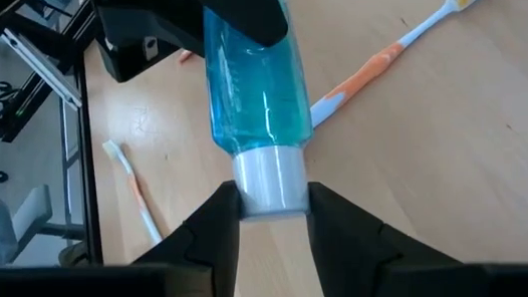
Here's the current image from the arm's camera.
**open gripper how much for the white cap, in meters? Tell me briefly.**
Measured across, the white cap comes to 0.021 meters.

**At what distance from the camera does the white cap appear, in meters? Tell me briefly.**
The distance from the camera to the white cap is 0.094 meters.

